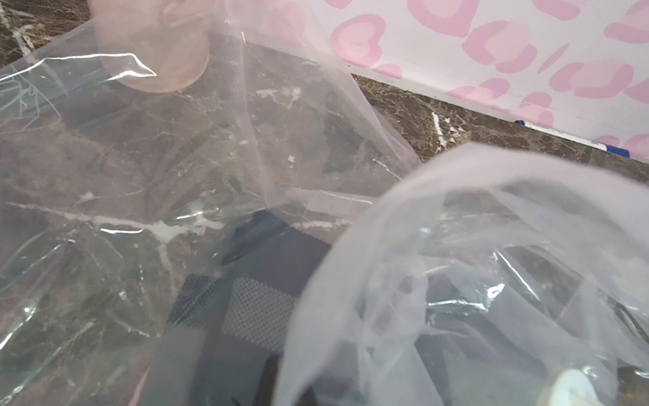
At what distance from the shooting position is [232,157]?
0.933 feet

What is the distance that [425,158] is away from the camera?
13.94 inches

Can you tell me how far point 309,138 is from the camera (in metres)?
0.316

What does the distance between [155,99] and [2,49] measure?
12.7cm

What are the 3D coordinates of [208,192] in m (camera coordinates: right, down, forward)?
(-0.090, -0.008, 0.266)

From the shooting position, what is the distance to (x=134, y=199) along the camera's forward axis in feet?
0.801

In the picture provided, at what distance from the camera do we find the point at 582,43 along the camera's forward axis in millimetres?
376

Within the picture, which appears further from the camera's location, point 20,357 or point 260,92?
point 260,92

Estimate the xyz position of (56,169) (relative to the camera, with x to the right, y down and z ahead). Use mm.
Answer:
(-191, -23, 234)

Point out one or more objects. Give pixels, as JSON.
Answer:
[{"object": "dark plaid blanket", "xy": [230, 353]}]

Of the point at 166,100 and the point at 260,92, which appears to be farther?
the point at 260,92

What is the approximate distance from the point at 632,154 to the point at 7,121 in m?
0.678

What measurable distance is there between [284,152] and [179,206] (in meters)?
0.097

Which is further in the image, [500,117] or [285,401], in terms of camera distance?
[500,117]

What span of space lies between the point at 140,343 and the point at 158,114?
16.3cm

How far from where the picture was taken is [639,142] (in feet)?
1.586

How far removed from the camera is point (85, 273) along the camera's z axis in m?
0.217

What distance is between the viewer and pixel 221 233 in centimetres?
25.7
